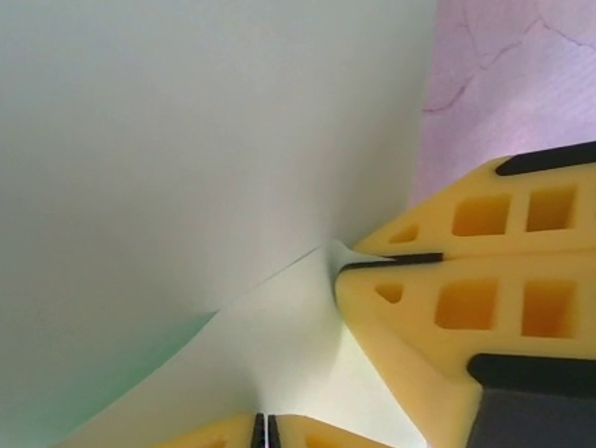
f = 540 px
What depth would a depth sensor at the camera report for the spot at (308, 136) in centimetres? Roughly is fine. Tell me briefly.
It's 10 cm away.
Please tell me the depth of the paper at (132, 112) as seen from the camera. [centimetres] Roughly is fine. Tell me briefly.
The paper at (132, 112) sits about 7 cm away.
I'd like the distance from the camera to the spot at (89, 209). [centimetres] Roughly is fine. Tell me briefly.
It's about 7 cm away.
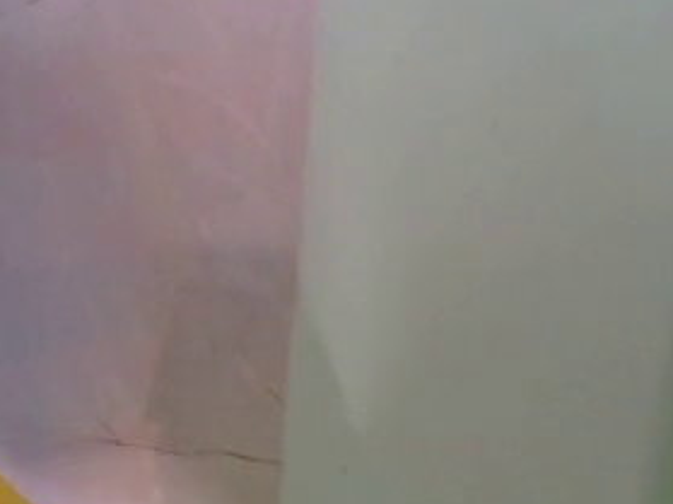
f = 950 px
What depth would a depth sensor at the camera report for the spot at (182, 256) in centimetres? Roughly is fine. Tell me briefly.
It's 15 cm away.
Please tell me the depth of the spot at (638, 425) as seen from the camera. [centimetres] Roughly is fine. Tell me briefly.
The spot at (638, 425) sits about 10 cm away.
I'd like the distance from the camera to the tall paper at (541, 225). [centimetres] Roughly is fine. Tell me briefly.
It's about 10 cm away.
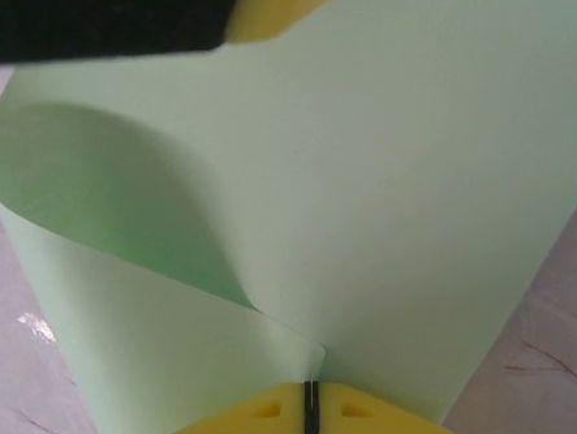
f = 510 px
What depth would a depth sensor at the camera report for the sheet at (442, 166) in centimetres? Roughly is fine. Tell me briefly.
It's 8 cm away.
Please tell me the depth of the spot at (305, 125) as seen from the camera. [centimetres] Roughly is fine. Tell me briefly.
The spot at (305, 125) sits about 8 cm away.
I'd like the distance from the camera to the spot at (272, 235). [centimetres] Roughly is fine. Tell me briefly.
It's about 9 cm away.
